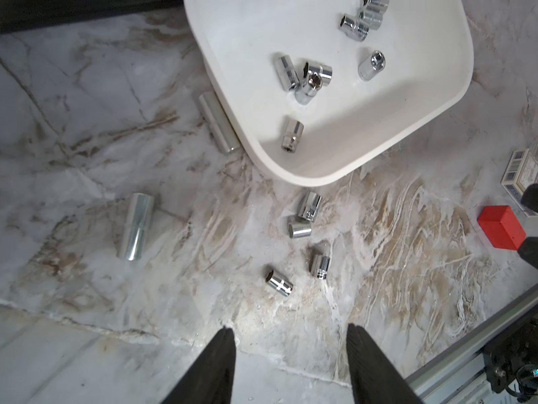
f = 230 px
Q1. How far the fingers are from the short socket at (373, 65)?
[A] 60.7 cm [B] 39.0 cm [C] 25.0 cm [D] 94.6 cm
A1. [C] 25.0 cm

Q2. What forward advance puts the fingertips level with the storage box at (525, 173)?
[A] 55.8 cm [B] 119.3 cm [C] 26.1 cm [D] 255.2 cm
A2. [C] 26.1 cm

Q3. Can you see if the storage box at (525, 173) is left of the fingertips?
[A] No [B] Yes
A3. [A] No

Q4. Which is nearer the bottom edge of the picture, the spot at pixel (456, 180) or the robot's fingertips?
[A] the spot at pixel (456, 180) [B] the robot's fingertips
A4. [B] the robot's fingertips

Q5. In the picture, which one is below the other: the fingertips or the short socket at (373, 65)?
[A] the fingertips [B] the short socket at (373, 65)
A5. [A] the fingertips

